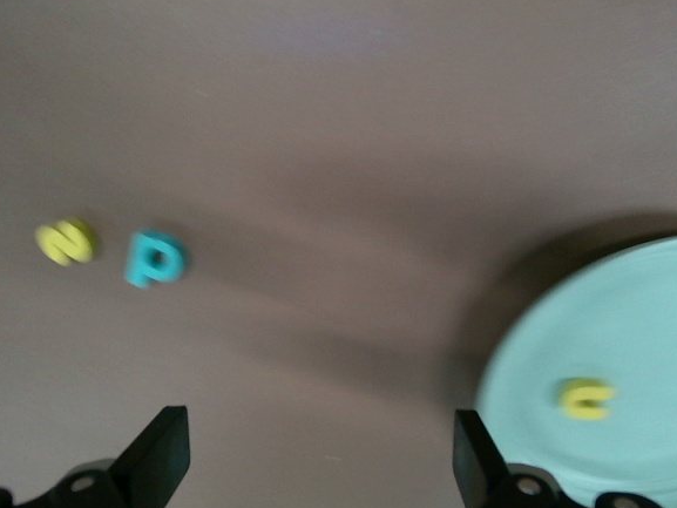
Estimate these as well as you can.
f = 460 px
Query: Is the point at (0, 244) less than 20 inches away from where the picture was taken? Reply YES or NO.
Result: YES.
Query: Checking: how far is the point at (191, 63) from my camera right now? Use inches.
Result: 8.2 inches.
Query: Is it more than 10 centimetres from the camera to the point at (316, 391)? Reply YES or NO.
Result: YES.
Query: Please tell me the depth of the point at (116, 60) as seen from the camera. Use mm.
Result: 211 millimetres.
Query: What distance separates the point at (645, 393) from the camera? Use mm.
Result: 249 millimetres.
